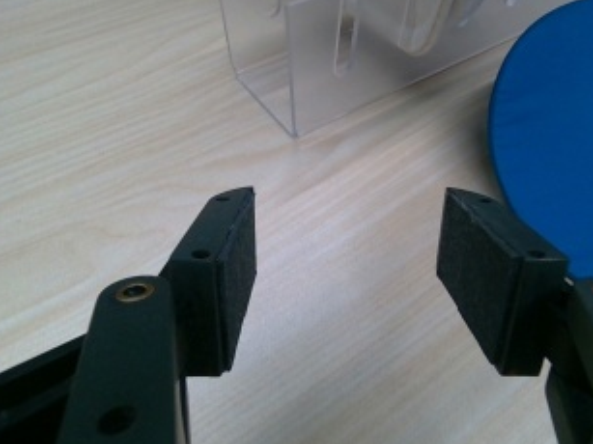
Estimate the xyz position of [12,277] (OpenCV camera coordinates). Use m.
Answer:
(-0.112, 0.022, 0.172)

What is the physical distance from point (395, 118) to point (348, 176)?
48 millimetres

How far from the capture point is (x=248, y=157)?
0.20m

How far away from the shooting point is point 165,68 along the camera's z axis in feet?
0.82

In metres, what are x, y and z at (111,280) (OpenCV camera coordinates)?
(-0.073, 0.023, 0.169)

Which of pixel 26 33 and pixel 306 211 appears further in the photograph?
pixel 26 33

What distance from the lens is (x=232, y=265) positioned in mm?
84

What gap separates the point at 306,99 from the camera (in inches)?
7.60

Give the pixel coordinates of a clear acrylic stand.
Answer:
[337, 58]

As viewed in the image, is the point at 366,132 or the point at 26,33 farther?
the point at 26,33

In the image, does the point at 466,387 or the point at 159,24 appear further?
the point at 159,24

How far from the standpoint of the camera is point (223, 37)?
0.27 m

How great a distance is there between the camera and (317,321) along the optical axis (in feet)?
0.51

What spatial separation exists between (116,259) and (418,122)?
158 mm

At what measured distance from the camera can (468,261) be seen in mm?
93

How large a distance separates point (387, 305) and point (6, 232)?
6.39 inches

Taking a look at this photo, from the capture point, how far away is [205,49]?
0.26 meters

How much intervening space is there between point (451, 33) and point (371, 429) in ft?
0.66
